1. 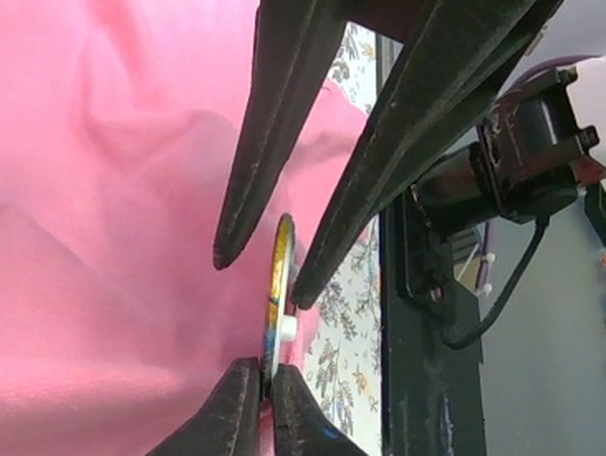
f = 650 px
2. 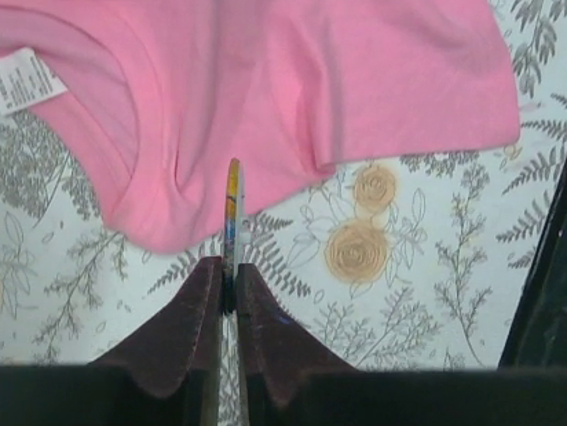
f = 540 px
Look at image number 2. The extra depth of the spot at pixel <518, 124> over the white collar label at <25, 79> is 5.3 cm.
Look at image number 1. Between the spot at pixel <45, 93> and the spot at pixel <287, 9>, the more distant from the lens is the spot at pixel <45, 93>.
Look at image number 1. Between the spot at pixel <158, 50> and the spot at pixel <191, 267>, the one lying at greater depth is the spot at pixel <158, 50>.
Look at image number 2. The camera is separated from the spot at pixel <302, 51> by 31.7 cm.
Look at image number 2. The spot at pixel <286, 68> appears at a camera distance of 31.7 cm.
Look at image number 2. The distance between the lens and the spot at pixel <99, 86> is 30.1 cm.
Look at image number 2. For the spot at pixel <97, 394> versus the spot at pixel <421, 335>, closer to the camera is the spot at pixel <97, 394>.
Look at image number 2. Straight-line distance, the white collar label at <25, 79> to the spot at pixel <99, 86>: 4.2 cm.
